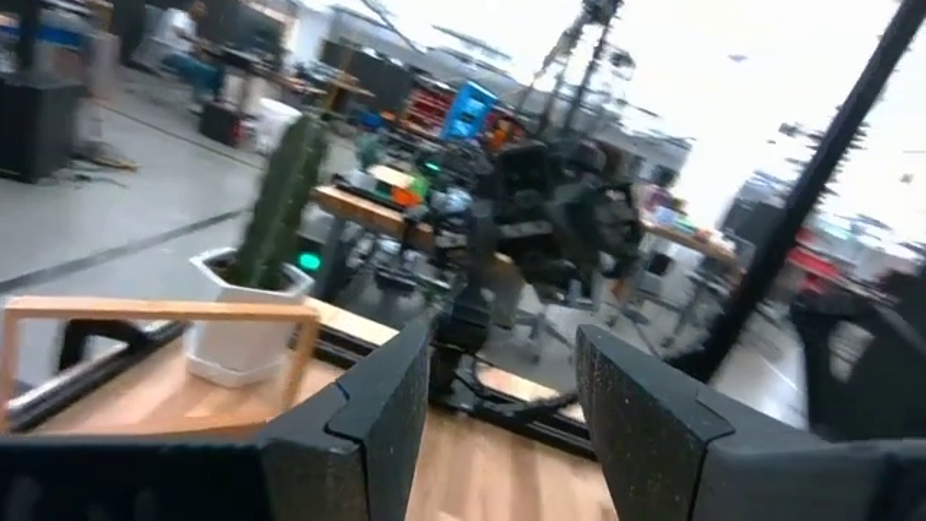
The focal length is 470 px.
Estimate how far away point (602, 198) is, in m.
0.419
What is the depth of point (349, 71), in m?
5.077
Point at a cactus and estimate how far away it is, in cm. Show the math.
Location: (294, 165)
Endpoints: (257, 194), (302, 212)
Apparent span = sqrt((302 - 257)^2 + (212 - 194)^2) = 48 px
Physical span: about 5.7 cm
Depth = focal length * physical span / apparent span = 470 * 5.7 / 48 = 55.8 cm
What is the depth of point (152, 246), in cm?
272.1
